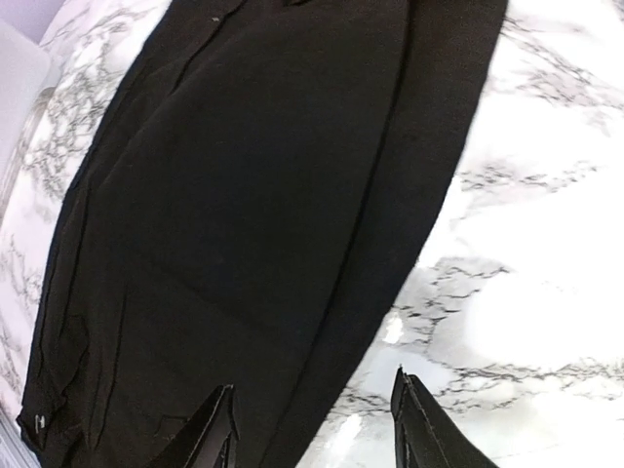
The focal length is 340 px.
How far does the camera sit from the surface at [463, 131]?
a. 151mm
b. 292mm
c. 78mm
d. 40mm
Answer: a. 151mm
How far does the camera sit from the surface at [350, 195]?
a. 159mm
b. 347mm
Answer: a. 159mm
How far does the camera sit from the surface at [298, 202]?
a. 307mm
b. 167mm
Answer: b. 167mm
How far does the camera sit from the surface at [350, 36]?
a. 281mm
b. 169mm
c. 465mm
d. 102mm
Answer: b. 169mm
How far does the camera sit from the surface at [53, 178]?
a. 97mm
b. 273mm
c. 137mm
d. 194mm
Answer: b. 273mm
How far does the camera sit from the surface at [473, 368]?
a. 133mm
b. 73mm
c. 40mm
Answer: a. 133mm
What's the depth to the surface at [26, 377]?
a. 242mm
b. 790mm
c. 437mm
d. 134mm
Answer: a. 242mm
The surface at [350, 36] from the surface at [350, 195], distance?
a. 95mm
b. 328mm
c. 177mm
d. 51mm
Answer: a. 95mm
